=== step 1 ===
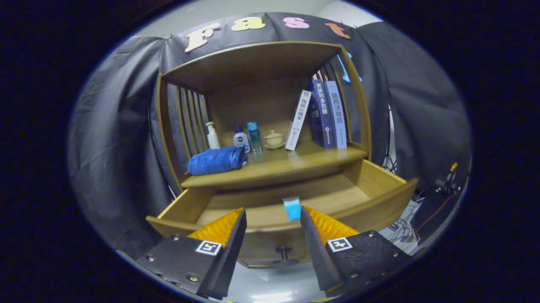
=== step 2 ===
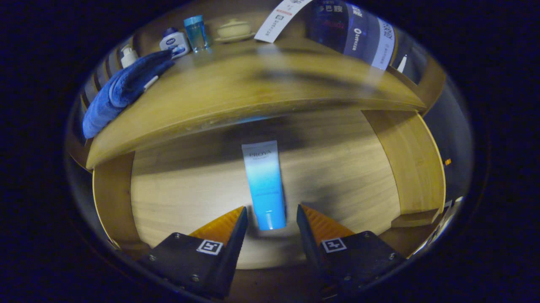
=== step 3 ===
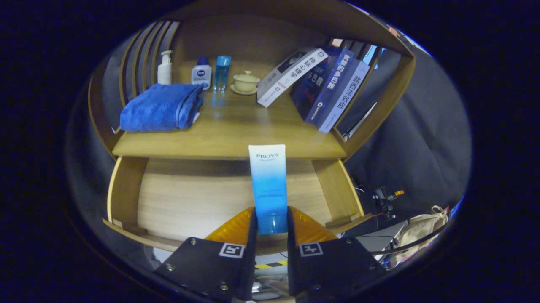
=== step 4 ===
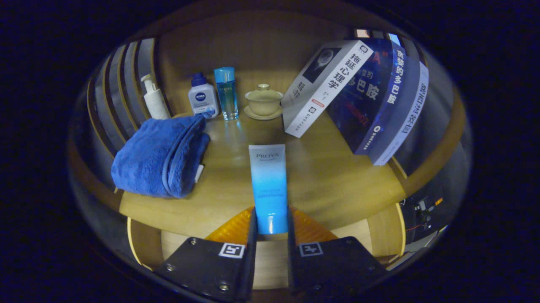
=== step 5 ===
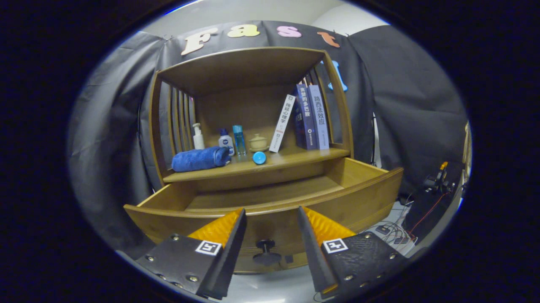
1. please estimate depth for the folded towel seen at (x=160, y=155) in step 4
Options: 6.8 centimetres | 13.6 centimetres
13.6 centimetres
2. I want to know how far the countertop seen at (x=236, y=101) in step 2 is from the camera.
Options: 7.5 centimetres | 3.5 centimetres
7.5 centimetres
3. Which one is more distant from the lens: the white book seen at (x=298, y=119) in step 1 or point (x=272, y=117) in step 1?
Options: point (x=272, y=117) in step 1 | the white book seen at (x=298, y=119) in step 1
point (x=272, y=117) in step 1
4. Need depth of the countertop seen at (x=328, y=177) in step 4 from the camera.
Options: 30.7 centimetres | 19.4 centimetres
19.4 centimetres
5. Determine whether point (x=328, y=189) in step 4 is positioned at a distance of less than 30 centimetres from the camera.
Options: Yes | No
Yes
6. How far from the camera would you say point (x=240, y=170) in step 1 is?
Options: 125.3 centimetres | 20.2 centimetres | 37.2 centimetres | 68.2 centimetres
37.2 centimetres
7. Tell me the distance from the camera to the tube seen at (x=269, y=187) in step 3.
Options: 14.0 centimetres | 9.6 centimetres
14.0 centimetres
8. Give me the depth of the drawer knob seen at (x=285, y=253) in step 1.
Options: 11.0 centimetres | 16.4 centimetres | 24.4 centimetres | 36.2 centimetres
16.4 centimetres
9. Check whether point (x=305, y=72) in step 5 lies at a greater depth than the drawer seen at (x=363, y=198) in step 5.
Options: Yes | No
Yes
